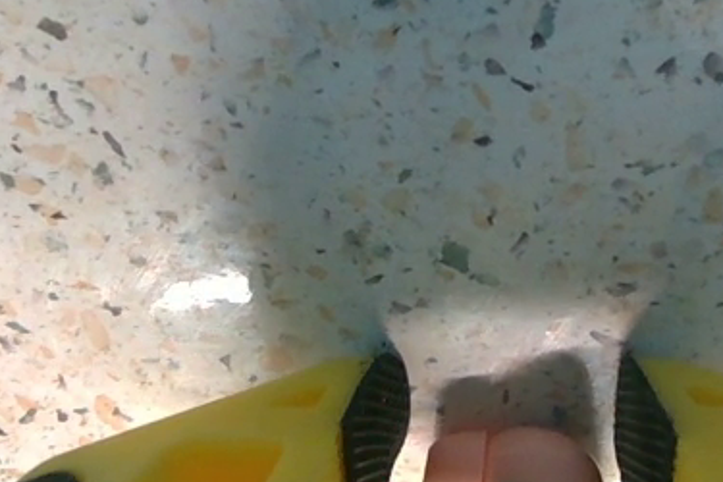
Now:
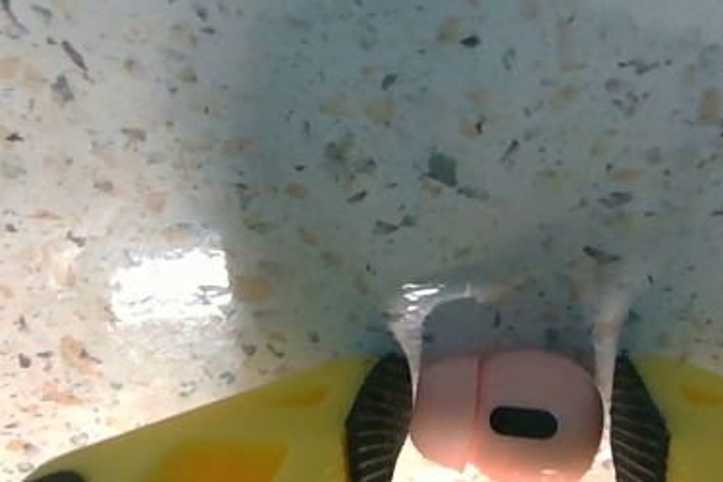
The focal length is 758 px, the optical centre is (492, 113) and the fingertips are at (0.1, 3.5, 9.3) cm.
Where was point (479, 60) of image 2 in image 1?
[490, 158]
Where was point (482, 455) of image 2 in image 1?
out of view
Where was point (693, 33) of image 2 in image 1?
[698, 138]
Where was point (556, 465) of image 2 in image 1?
out of view
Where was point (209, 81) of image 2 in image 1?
[237, 171]
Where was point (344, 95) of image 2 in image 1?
[362, 186]
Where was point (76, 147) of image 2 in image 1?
[113, 226]
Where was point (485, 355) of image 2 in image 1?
[493, 429]
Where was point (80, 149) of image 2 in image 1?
[117, 228]
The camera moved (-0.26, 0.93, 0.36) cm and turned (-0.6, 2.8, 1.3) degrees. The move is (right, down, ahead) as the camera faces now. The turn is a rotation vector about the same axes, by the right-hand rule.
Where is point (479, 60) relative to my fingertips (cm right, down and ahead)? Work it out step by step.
Same point in image 1: (490, 158)
Lens distortion: small
Without the rotation = (490, 158) rotated by (0.6, -2.8, -1.3) degrees = (454, 151)
Disparity in y = 151 - 60 = 91 px
Pixels from centre = 151 - 113 = 38 px
Depth = (focal length × move down - pixels from centre × move ahead) / disparity = (758 × 0.93 - 38 × 0.36) / 91 = (704.94 - 13.68) / 91 = 691.26 / 91 = 7.6 cm
Right of the camera = (x - centre x) × depth / focal length = (479 - 492) × 7.6 / 758 = -0.1 cm
Down from the camera = (y - centre y) × depth / focal length = (60 - 113) × 7.6 / 758 = -0.5 cm
Offset = (right, down, depth) - fingertips = (-0.1, -0.5, 7.6) - (0.1, 3.5, 9.3) = (-0.2, -4.0, -1.7) cm
Between the fingers? no
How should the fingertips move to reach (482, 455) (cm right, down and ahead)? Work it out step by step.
Same point in image 1: out of view, so can't triangulate
Depth by eye ≈ 8.5 cm
Right of the camera = (x - centre x) × depth / focal length = (482 - 492) × 8.5 / 758 = -0.1 cm
Down from the camera = (y - centre y) × depth / focal length = (455 - 113) × 8.5 / 758 = 3.8 cm
Offset = (right, down, depth) - fingertips = (-0.1, 3.8, 8.5) - (0.1, 3.5, 9.3) = (-0.2, 0.3, -0.8) cm
Between the fingers? yes
